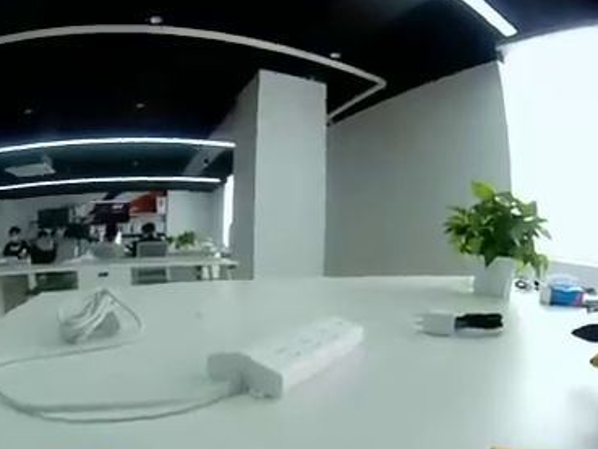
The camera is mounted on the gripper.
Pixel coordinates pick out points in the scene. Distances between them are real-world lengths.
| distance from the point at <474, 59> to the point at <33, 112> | 513.2 cm |
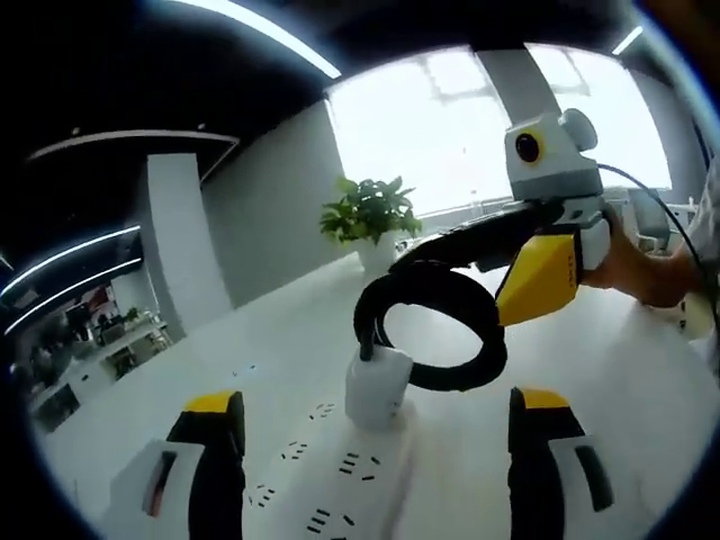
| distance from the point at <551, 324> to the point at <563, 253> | 21.2 cm |
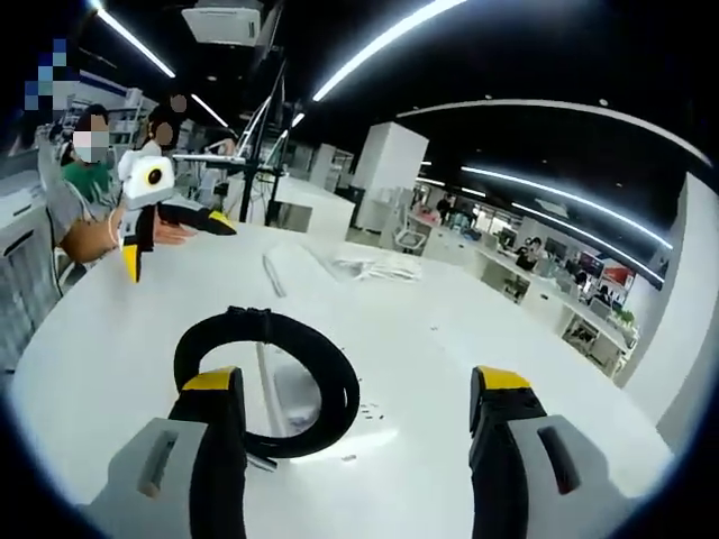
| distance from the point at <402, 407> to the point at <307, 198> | 207.4 cm |
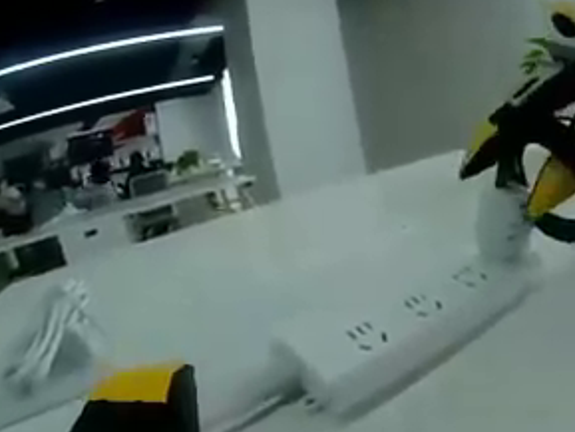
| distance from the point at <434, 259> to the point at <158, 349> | 28.1 cm |
